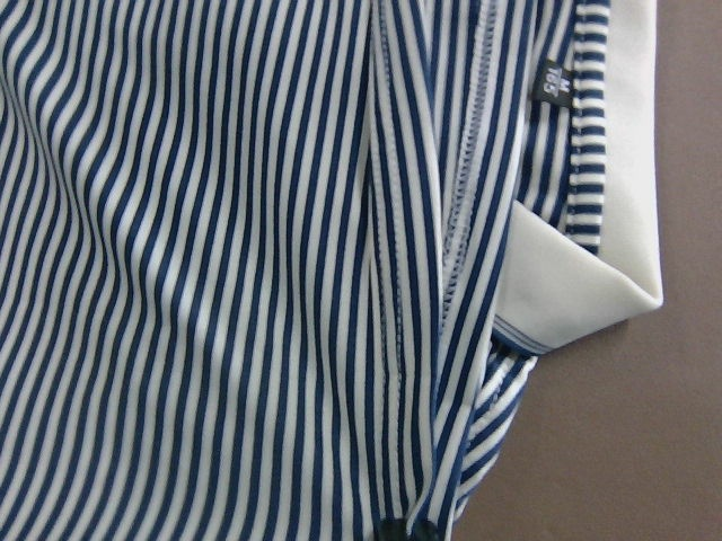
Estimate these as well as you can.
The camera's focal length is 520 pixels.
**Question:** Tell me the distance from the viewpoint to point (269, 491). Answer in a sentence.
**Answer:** Seen from the camera, point (269, 491) lies at a depth of 6.6 inches.

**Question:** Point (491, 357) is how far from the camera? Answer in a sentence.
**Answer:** From where the picture was taken, point (491, 357) is about 6.9 inches away.

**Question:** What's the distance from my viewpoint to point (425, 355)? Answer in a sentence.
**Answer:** Looking through the camera, point (425, 355) is about 6.5 inches away.

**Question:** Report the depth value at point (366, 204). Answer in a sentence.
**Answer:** Point (366, 204) lies at roughly 7.1 inches from the camera.

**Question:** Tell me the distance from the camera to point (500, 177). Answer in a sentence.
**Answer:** The z-distance from the camera to point (500, 177) is 7.0 inches.

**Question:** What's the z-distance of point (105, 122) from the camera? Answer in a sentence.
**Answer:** The image puts point (105, 122) at a depth of 7.5 inches.

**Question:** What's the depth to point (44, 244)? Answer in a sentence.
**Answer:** Seen from the camera, point (44, 244) lies at a depth of 7.3 inches.

